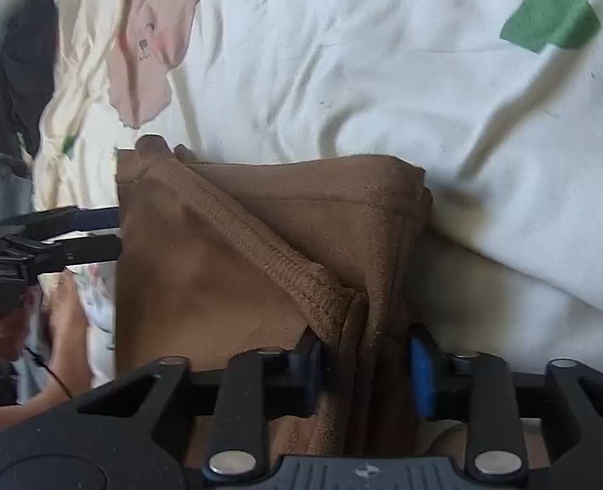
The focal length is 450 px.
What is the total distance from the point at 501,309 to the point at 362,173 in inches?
2.74

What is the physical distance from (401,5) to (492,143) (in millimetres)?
84

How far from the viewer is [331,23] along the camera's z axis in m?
0.212

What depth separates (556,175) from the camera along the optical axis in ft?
0.420

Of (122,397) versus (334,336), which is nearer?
(122,397)

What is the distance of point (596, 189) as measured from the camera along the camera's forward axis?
117 millimetres

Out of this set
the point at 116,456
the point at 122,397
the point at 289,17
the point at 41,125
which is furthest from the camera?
the point at 41,125

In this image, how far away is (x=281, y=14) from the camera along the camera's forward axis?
0.794 feet

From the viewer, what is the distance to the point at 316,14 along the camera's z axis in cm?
22.1

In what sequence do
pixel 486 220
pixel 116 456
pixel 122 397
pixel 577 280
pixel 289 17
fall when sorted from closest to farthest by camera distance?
1. pixel 116 456
2. pixel 122 397
3. pixel 577 280
4. pixel 486 220
5. pixel 289 17

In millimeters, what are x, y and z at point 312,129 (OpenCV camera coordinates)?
(5, -57, 218)

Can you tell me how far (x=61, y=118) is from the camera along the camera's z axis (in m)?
0.565

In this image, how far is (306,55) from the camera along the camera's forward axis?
0.738ft

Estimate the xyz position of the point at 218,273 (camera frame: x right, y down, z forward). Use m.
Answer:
(-0.038, 0.013, 0.203)

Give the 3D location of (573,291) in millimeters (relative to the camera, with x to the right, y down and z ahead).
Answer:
(83, 15, 121)

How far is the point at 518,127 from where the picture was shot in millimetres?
139

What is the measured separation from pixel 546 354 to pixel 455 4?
0.142m

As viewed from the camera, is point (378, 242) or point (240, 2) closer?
point (378, 242)

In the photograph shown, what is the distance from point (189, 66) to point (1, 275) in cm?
20.2

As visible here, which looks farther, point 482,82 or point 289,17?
point 289,17

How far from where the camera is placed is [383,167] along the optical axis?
0.132 metres

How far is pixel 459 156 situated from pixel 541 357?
7.8 cm

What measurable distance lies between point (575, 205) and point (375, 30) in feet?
0.405
